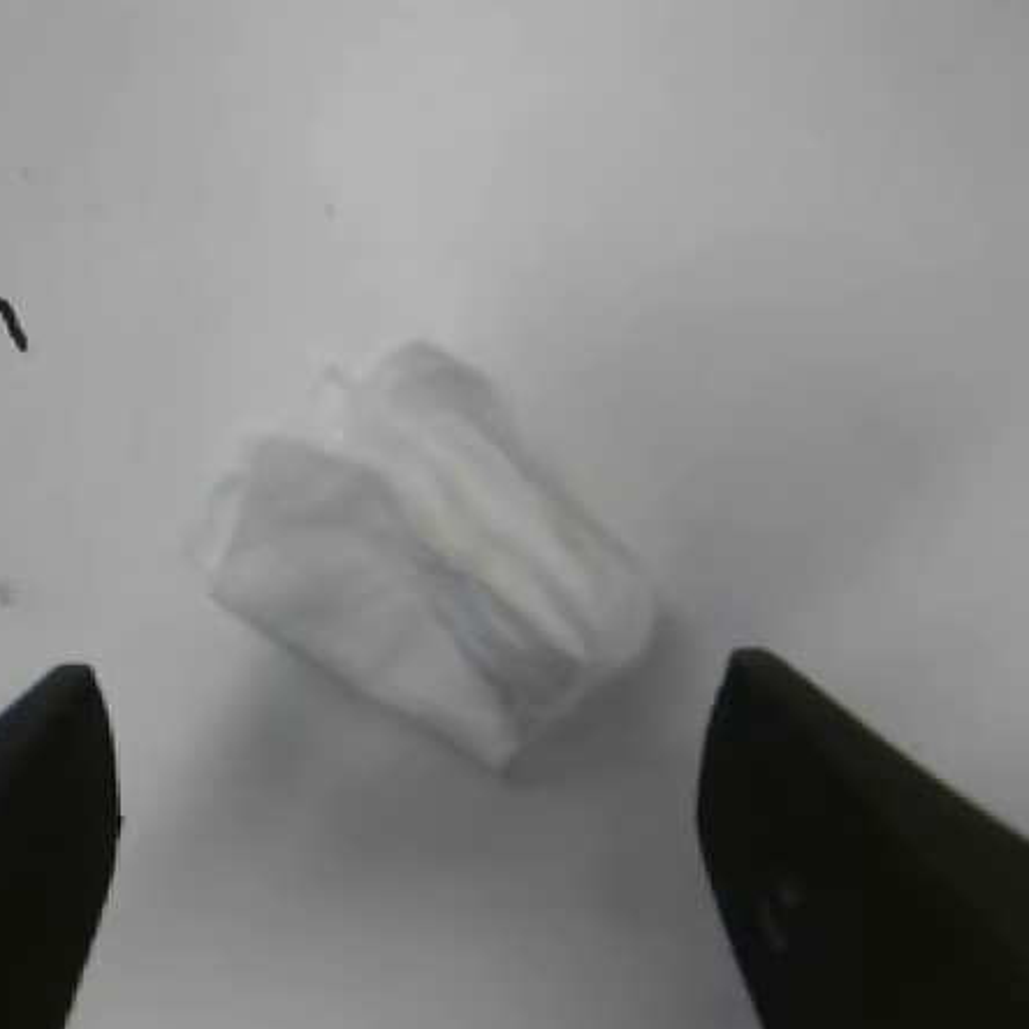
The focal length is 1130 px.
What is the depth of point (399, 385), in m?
0.177
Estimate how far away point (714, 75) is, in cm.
17.0
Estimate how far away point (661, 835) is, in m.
0.194
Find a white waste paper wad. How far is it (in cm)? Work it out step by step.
Location: (388, 534)
Edges: (287, 422), (560, 713)
Apparent size = sqrt((560 - 287)^2 + (713 - 422)^2) = 399 px
True size ≈ 6.4 cm
Depth = focal length * true size / apparent size = 1130 * 6.4 / 399 = 18.1 cm
